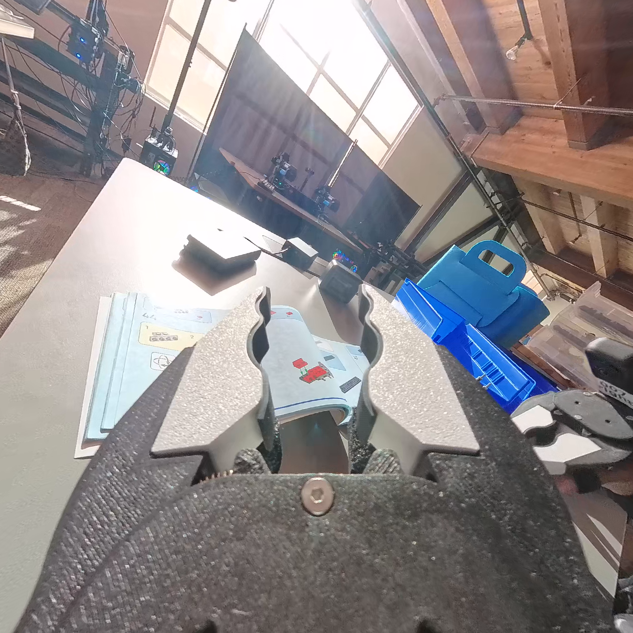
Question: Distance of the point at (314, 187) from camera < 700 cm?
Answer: yep

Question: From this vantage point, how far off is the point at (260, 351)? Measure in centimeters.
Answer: 11

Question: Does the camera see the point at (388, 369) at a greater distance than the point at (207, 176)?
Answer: nope

